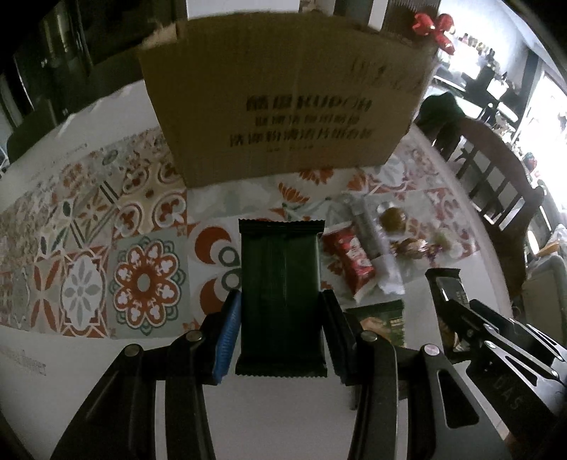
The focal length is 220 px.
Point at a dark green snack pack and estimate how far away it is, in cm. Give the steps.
Position in the image: (280, 280)
Opposite edges: (242, 298), (317, 299)
Apparent size = sqrt((317 - 242)^2 + (299 - 298)^2) = 75 px
True size: about 4.1 cm
Depth = focal length * true size / apparent size = 220 * 4.1 / 75 = 12.0 cm
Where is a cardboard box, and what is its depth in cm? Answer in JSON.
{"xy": [284, 96], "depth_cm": 13.1}
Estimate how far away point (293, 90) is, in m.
0.13
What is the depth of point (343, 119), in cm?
16.1
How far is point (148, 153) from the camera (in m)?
0.23
